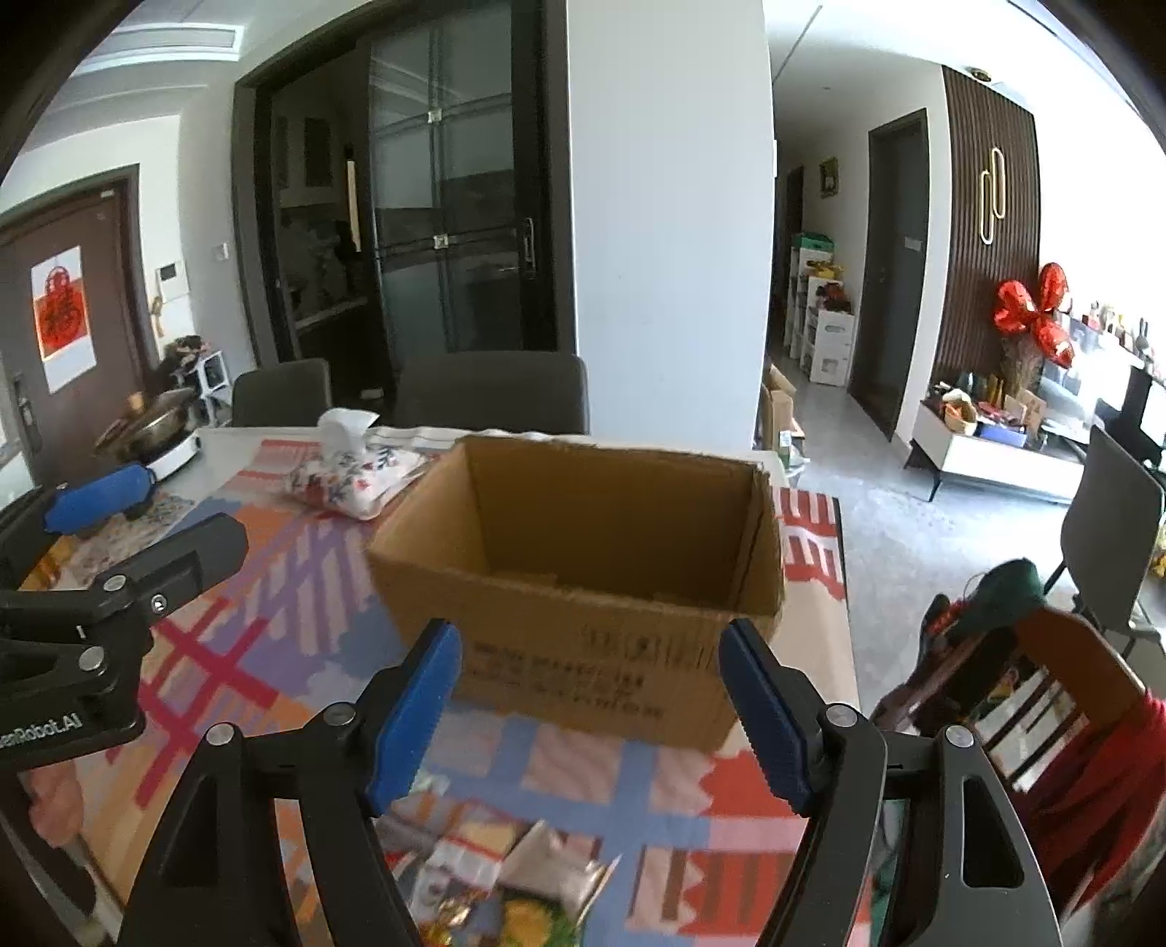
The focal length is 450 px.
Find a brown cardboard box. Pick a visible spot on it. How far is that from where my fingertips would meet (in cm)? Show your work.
Where the fingertips would meet: at (593, 625), depth ≈ 12.9 cm
Brown cardboard box: at (589, 573), depth ≈ 39.5 cm
Forward = object depth - fingertip depth = 39.5 - 12.9 = 26.6 cm
Right of the fingertips ≈ -0.1 cm
Down from the fingertips ≈ 2.8 cm
Distance = sqrt(forward^2 + right^2 + down^2) = sqrt(26.6^2 + (-0.1)^2 + 2.8^2) = 26.7 cm
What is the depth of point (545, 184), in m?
1.17
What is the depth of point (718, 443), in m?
1.49
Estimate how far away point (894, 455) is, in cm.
215.5
